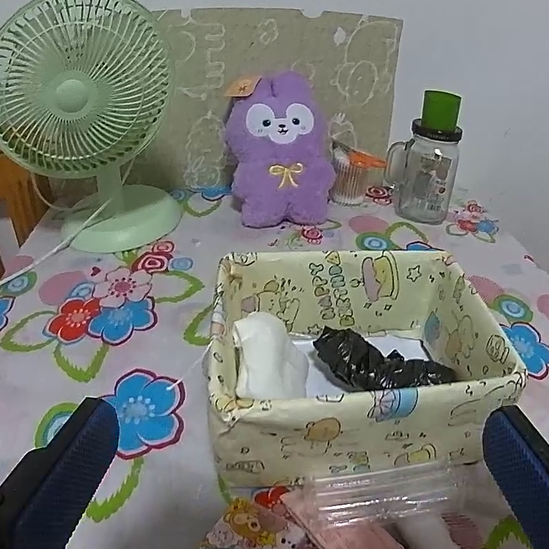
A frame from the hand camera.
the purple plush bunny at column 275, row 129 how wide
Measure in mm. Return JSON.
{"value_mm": 121}
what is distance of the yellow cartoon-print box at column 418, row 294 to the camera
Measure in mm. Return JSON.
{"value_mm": 377}
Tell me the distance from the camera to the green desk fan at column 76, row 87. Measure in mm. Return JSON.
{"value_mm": 360}
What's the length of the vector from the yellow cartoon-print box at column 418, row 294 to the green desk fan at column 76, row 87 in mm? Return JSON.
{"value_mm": 378}
